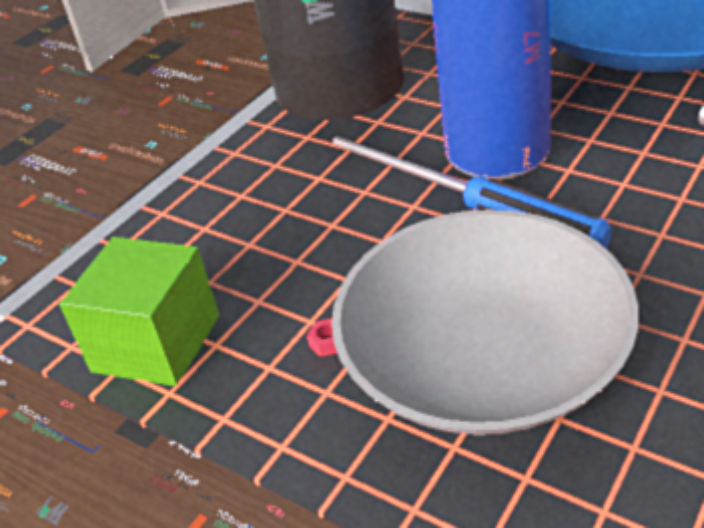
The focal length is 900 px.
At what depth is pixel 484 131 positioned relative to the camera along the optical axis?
41.3cm

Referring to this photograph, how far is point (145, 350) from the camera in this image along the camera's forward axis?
1.166ft

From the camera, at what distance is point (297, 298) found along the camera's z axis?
1.289ft

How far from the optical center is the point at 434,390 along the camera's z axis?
33.9 cm

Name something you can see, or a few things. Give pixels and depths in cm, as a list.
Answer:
- screwdriver (498, 195): 40.1 cm

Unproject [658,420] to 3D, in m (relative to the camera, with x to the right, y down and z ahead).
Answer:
(0.109, 0.055, 0.319)

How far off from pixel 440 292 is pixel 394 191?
0.082 m

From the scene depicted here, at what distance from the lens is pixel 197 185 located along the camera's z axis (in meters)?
0.466

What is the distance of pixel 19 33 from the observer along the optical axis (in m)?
2.220

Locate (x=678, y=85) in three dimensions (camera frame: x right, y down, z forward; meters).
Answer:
(0.178, -0.097, 0.475)

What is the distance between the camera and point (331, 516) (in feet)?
1.022

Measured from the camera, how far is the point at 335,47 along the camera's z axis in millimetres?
465
